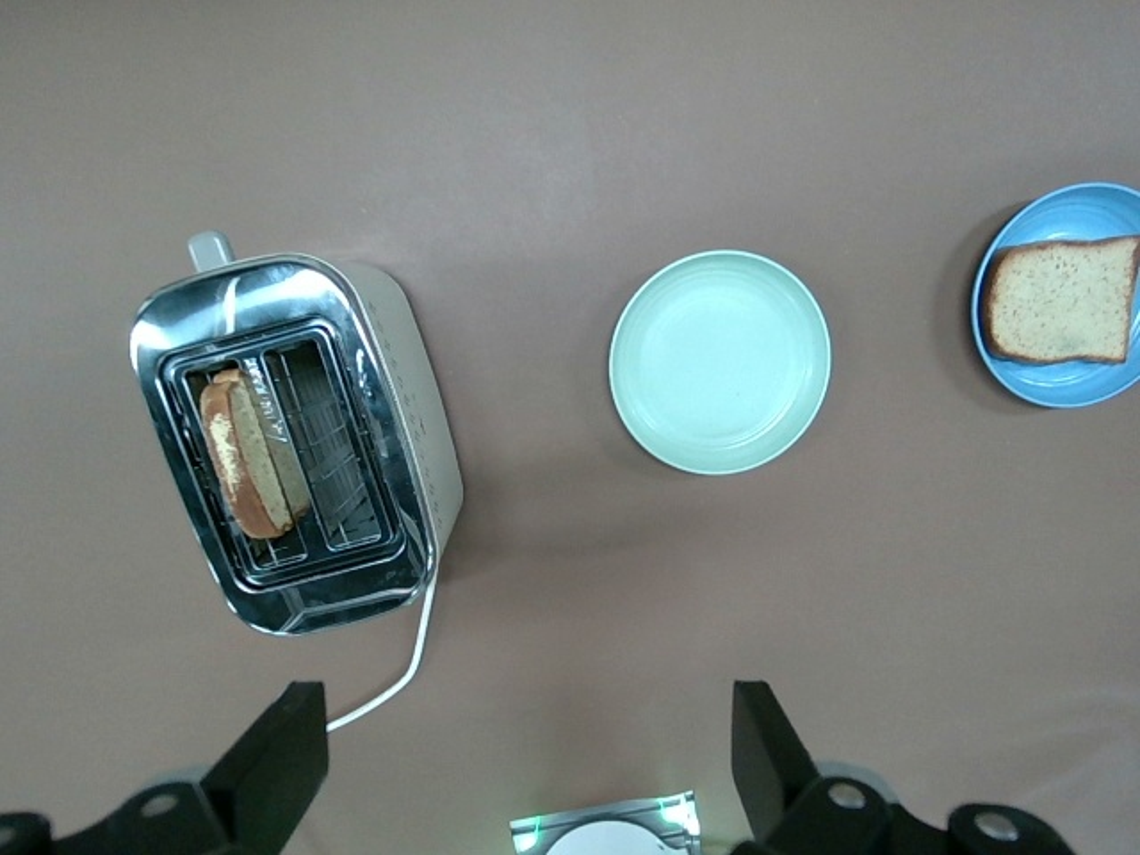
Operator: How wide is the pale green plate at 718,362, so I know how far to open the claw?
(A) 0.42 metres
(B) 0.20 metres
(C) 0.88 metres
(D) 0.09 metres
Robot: B
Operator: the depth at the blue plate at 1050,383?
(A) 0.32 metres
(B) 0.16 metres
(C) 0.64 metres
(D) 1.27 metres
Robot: C
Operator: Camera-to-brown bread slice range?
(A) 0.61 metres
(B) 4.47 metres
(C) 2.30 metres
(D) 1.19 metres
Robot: A
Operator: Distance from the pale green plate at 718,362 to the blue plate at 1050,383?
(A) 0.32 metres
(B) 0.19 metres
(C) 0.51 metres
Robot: A
